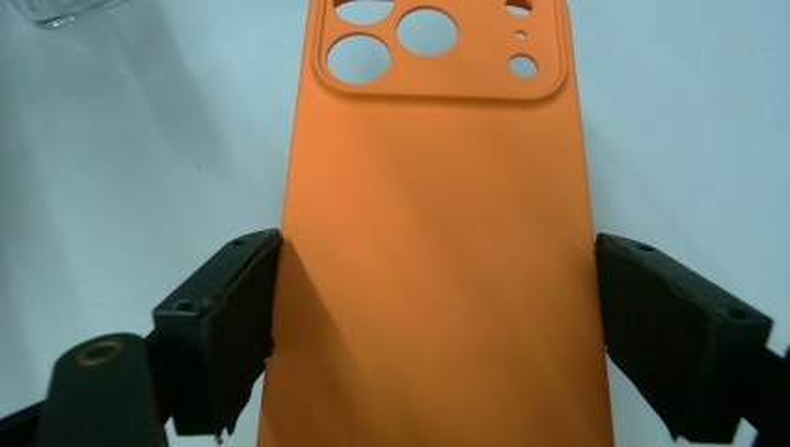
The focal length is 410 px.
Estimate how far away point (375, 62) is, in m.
0.181
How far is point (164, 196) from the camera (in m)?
0.161
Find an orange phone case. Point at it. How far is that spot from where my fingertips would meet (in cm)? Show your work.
Where the fingertips would meet: at (427, 247), depth ≈ 11.2 cm
Orange phone case: at (440, 332), depth ≈ 7.9 cm
Ahead = object depth - fingertip depth = 7.9 - 11.2 = -3.3 cm
Right of the fingertips ≈ 0.0 cm
Down from the fingertips ≈ 1.5 cm
Distance = √(ahead² + right² + down²) = √((-3.3)² + 0.0² + 1.5²) = 3.6 cm
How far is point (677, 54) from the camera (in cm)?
18.2
